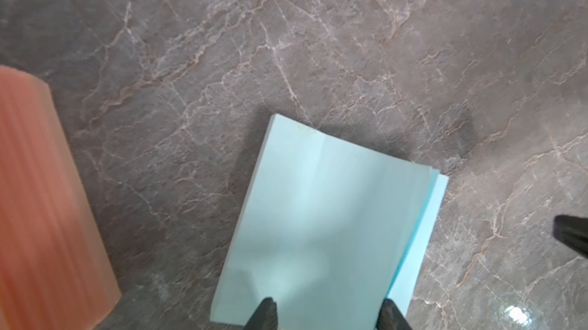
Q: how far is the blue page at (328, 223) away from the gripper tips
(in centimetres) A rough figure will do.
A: Something like 3 centimetres.
